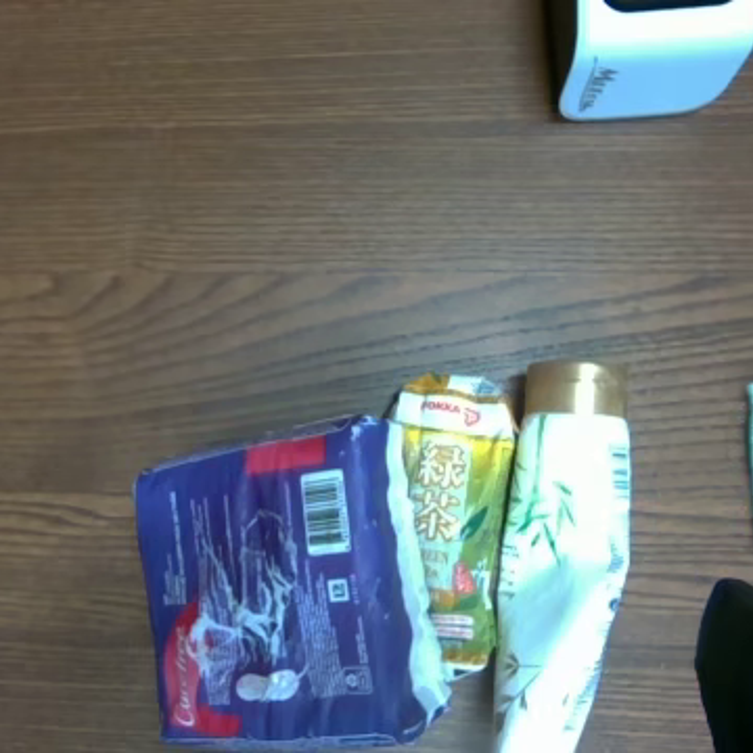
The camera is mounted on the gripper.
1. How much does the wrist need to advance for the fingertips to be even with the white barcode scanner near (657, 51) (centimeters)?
29.8 cm
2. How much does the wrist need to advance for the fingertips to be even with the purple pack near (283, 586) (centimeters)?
13.8 cm
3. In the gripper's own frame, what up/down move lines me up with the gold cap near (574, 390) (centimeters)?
7.3 cm down
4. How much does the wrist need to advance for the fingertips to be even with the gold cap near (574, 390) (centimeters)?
21.3 cm
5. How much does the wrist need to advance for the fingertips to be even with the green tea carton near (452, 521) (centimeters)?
17.7 cm
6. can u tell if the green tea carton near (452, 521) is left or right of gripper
right
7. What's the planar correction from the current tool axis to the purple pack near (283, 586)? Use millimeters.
18 mm left, 123 mm down
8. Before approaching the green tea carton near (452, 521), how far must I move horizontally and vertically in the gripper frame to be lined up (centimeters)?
5.6 cm right, 12.2 cm down
